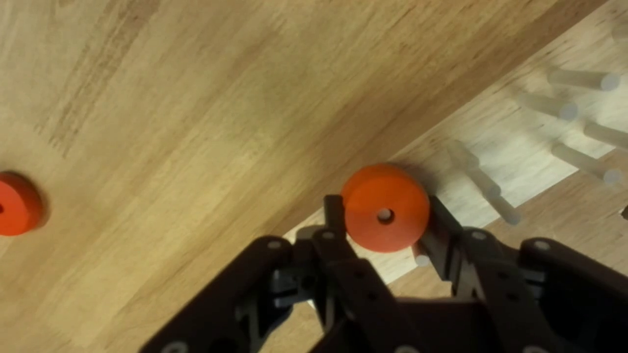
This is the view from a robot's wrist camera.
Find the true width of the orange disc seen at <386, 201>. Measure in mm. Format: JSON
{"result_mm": 35}
